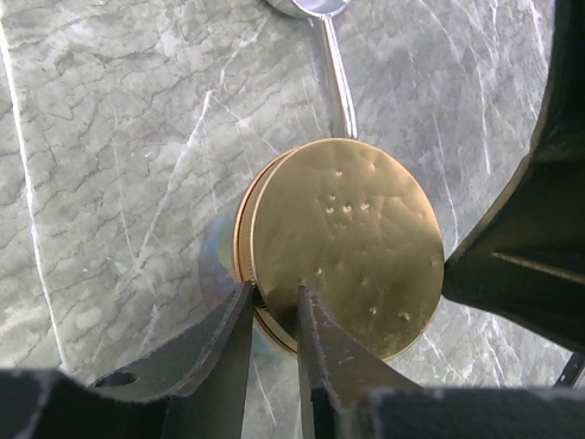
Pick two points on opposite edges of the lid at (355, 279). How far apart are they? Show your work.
Physical span ≈ 8.2 cm
Edge pixels: (276, 157), (402, 351)
Span in pixels = sqrt((402 - 276)^2 + (351 - 157)^2) = 231 px
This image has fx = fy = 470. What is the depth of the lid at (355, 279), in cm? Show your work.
Depth = focal length * physical span / span in pixels = 470 * 8.2 / 231 = 16.7 cm
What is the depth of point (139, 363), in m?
0.09
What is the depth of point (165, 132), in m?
0.21
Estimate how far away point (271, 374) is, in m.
0.21
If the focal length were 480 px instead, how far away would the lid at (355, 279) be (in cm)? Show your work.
Depth = focal length * physical span / span in pixels = 480 * 8.2 / 231 = 17.0 cm
